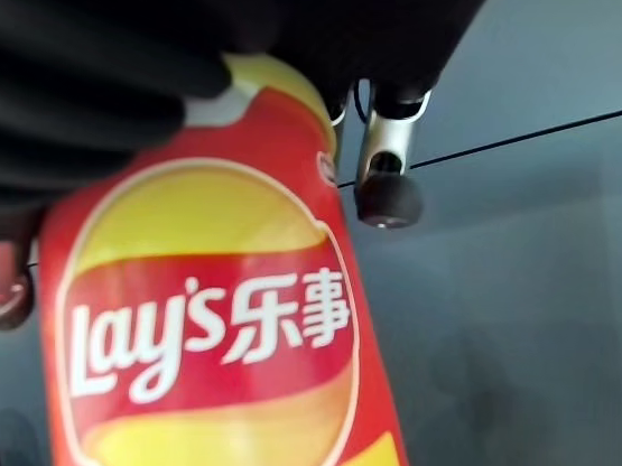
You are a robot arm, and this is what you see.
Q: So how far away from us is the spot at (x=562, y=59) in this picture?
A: 21.5 cm
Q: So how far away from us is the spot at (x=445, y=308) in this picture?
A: 24.0 cm
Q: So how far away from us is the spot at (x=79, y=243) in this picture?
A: 5.6 cm
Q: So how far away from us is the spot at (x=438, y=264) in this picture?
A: 24.0 cm
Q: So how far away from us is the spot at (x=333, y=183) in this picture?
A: 7.7 cm
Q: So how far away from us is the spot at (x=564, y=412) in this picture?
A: 22.6 cm
